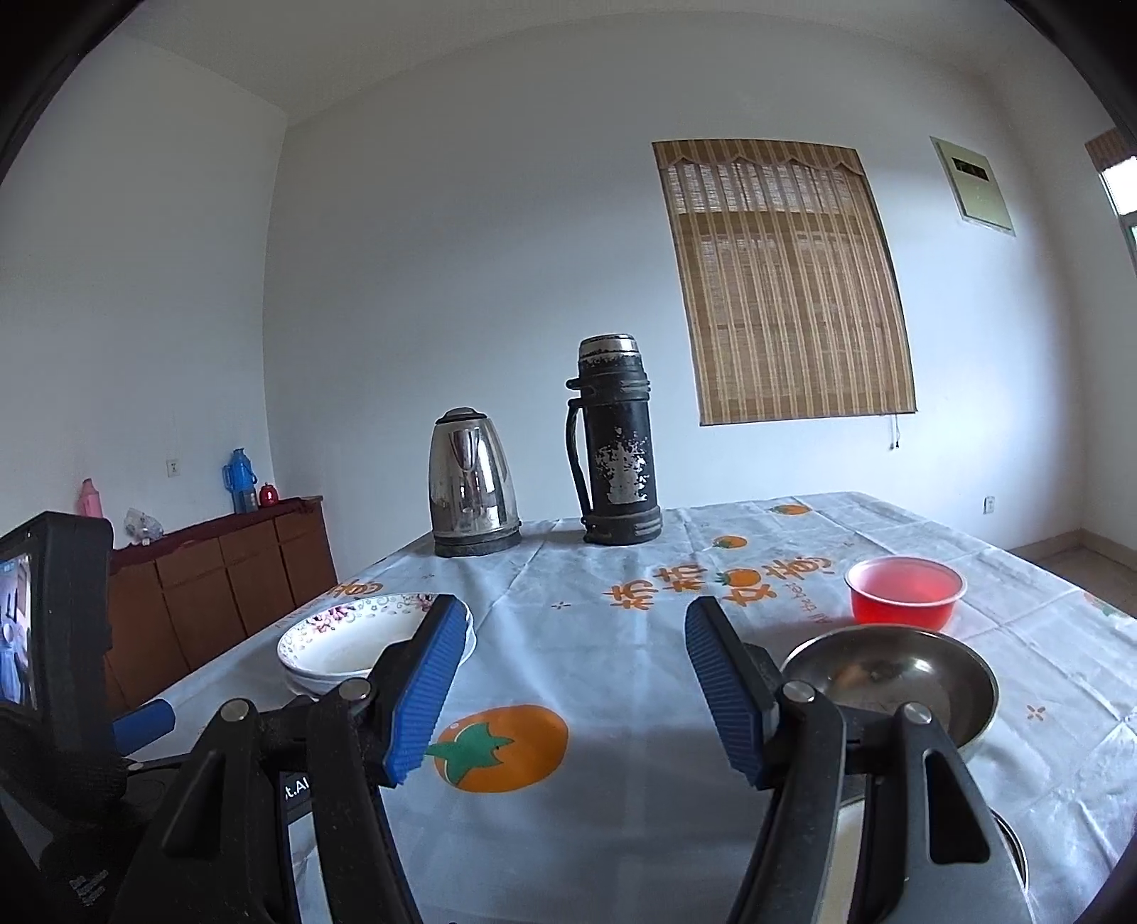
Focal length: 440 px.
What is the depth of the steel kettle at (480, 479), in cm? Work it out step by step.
True span ≈ 14.7 cm
Endpoints: (428, 485), (510, 477)
Apparent span = √((510 - 428)² + (485 - 477)²) = 82 px
Depth = focal length · true span / apparent span = 440 · 14.7 / 82 = 78.9 cm
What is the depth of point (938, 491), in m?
1.710
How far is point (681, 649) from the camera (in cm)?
34.8
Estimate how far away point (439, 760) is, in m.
0.233
